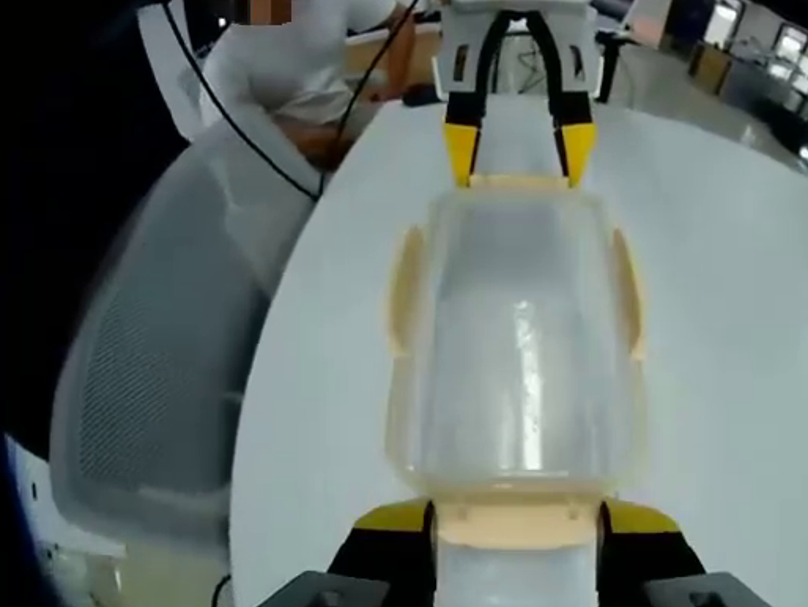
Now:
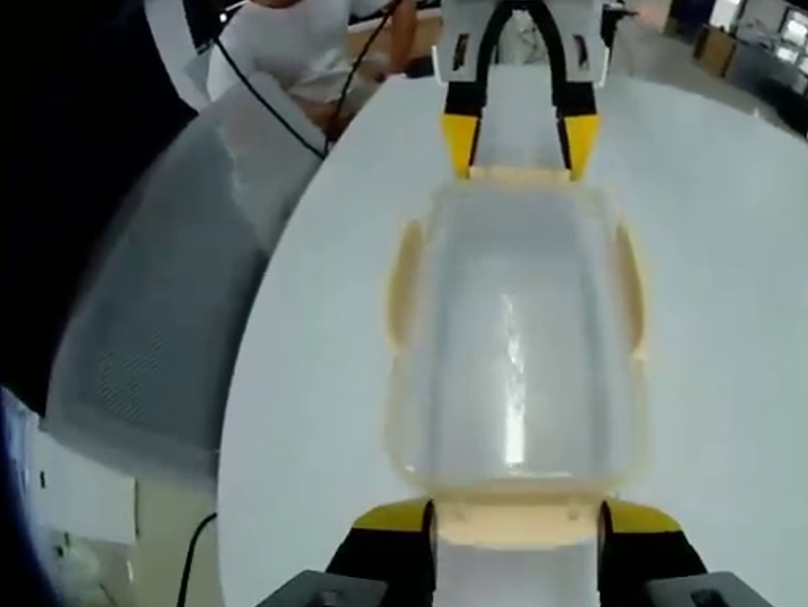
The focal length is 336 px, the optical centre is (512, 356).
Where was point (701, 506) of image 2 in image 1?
hidden
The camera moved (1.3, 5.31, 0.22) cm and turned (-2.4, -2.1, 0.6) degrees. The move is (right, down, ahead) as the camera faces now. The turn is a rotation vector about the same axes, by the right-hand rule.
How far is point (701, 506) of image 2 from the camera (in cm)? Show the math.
In image 1: hidden, so can't triangulate
Depth ≈ 17.8 cm
